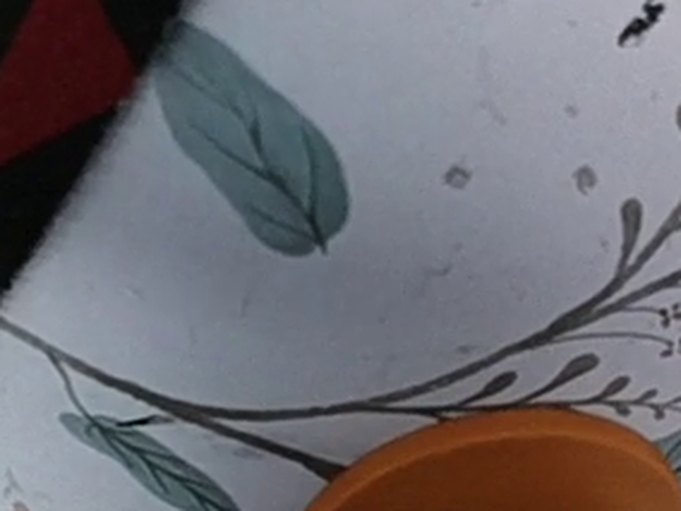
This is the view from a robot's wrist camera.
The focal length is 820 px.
What's the range from the camera to the spot at pixel [106, 200]? Tell me briefly.
Answer:
0.07 m.
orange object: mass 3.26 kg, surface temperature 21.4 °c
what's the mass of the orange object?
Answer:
the orange object has a mass of 3.26 kg.
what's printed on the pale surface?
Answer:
leaves and thin branches
Is the spot at pixel [490, 99] out past 0.04 m from the camera?
Answer:
yes
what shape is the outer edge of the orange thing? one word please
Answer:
curved
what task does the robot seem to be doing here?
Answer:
it's not clear, but it may be moving in on the orange object at the bottom.
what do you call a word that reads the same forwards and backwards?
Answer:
a palindrome
Along the viewing direction, how far away is the spot near [490, 478]? Tell me briefly.
Answer:
The camera is 0.08 m from the spot near [490, 478].
